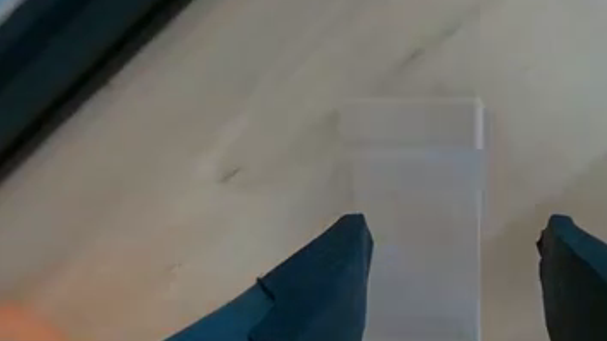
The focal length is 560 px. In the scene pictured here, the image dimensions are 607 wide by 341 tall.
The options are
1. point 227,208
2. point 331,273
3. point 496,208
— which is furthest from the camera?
point 227,208

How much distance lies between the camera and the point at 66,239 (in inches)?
6.98

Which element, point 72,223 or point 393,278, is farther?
point 72,223

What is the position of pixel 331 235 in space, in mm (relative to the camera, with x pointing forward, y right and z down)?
(96, 5, 11)

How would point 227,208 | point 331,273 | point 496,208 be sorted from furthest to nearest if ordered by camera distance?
point 227,208 > point 496,208 > point 331,273

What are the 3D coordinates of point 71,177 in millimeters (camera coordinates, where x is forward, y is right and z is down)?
(176, -66, 2)

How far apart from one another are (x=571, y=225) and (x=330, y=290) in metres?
0.046

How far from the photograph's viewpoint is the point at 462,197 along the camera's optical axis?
5.49 inches

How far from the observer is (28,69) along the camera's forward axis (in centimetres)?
16.5

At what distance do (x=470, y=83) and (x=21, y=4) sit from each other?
0.127m

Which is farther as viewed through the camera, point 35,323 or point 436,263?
point 35,323

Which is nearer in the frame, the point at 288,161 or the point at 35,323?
the point at 288,161

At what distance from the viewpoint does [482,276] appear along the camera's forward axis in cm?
14.1

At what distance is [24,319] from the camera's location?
0.180 m

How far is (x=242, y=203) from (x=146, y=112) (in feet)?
0.126

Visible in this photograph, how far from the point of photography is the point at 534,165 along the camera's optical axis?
5.33 inches

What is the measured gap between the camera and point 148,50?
0.545 feet

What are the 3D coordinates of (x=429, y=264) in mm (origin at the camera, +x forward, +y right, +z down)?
(143, 33, 25)

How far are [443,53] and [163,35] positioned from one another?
0.079 m

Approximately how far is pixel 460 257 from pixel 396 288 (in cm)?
1.9

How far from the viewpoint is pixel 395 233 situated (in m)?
0.144

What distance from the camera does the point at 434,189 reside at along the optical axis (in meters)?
0.141

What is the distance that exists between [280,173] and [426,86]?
4.7 cm
